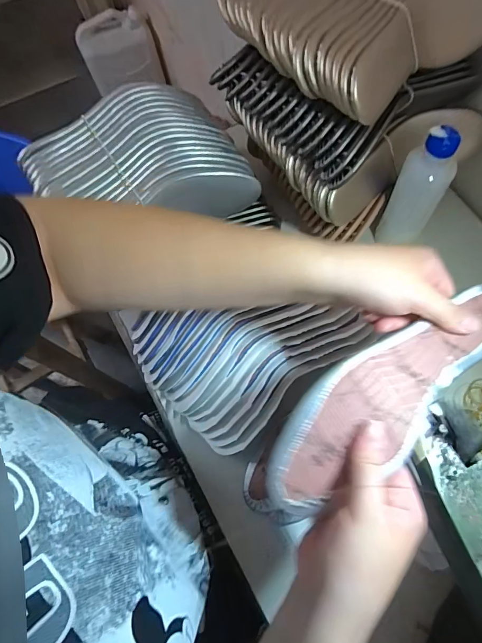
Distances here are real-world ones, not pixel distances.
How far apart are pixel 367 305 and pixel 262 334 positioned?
179mm

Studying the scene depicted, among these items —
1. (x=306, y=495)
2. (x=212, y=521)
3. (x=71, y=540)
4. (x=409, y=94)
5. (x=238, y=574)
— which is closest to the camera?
(x=71, y=540)

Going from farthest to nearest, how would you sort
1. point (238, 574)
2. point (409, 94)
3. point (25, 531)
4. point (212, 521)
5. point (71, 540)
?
1. point (238, 574)
2. point (212, 521)
3. point (409, 94)
4. point (71, 540)
5. point (25, 531)

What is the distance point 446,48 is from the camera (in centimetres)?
40.0

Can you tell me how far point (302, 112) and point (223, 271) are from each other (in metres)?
0.221

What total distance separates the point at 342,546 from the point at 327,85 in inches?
14.69

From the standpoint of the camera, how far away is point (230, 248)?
29.1 centimetres

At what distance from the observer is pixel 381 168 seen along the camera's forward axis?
44.7cm

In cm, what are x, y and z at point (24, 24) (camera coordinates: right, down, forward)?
(-85.7, -117.8, 172.2)

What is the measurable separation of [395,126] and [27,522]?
1.713ft

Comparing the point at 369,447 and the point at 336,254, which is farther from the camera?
the point at 336,254

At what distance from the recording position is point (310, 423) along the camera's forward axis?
0.856 feet

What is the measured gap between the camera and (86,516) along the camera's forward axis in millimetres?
241

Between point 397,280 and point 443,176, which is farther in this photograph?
point 443,176

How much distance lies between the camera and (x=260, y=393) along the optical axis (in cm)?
41.7

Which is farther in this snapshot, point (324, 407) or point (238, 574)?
point (238, 574)

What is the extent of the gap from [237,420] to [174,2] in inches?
55.57

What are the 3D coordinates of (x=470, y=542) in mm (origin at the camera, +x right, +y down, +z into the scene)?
(156, 150, 234)

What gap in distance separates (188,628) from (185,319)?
0.959ft

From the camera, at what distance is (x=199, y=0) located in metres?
1.240

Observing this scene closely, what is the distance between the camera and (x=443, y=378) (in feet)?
0.894

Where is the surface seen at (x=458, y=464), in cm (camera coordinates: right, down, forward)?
(15.8, 10.3, 25.6)

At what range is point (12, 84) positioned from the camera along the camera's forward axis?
1.816m
